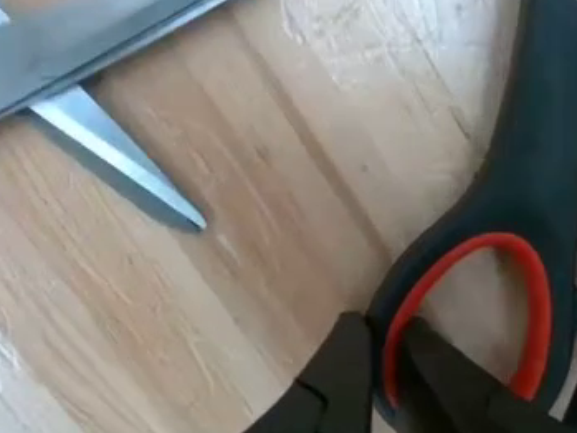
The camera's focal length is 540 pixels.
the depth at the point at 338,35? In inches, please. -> I'd estimate 4.1 in.
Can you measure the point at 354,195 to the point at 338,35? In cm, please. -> Straight line: 3.1 cm.
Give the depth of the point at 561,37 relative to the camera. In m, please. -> 0.091 m, roughly.
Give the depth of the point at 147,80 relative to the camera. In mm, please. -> Somewhere near 109 mm.
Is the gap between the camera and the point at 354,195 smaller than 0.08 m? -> No.
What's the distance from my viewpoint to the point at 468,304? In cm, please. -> Approximately 10.7 cm.
